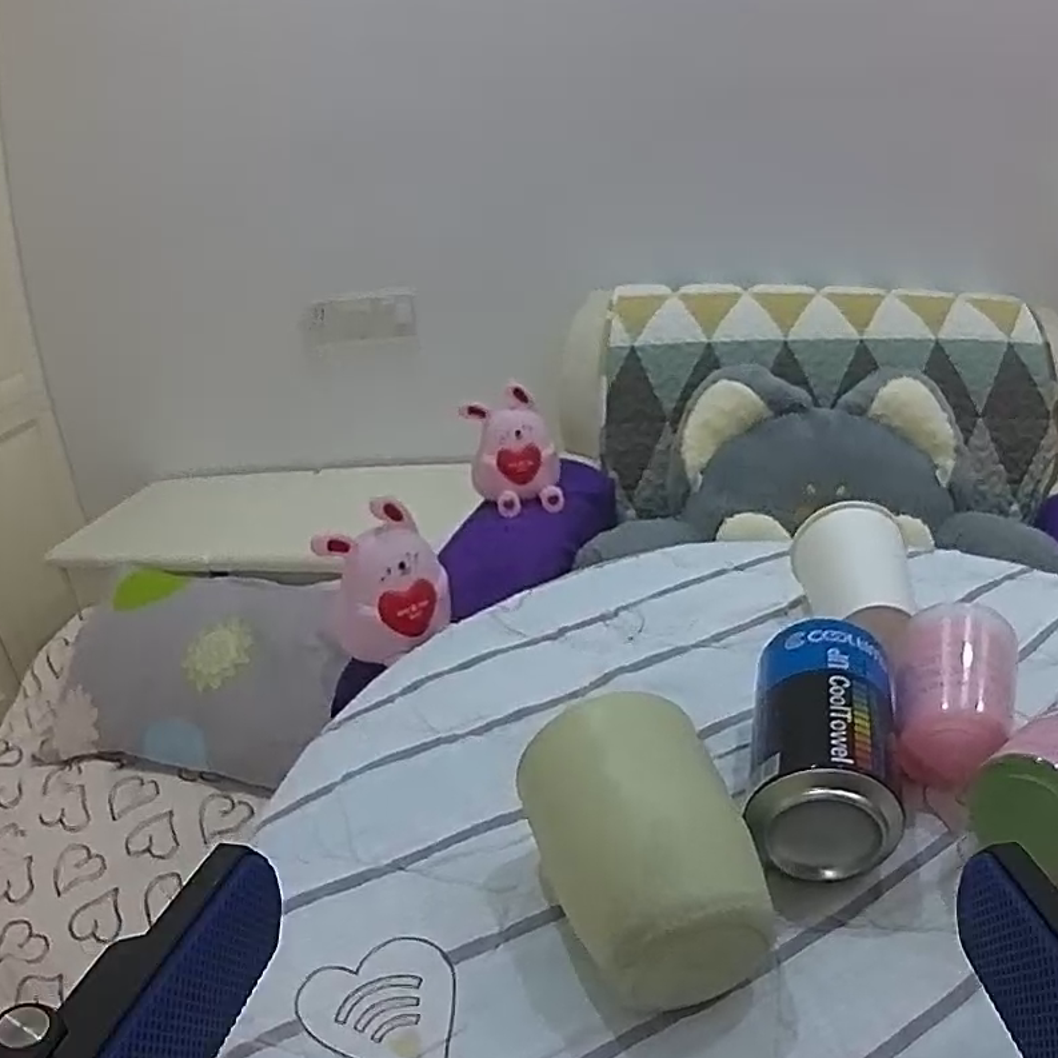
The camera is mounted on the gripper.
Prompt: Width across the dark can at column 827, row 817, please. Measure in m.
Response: Looks like 0.06 metres.

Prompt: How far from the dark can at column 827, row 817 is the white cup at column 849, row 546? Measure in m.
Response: Close to 0.20 metres.

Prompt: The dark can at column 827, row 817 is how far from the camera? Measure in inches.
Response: 12 inches.

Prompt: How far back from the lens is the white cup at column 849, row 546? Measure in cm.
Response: Estimated at 45 centimetres.

